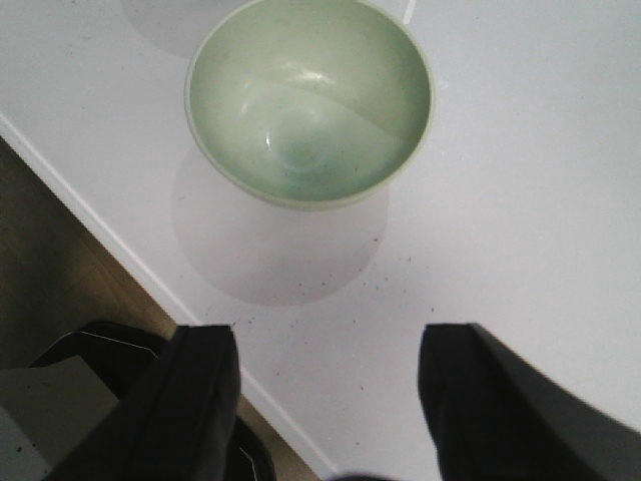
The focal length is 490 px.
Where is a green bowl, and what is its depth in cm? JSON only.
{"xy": [307, 95], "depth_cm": 31.1}
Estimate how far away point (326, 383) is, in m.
0.279
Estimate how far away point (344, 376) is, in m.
0.281
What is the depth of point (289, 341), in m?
0.285
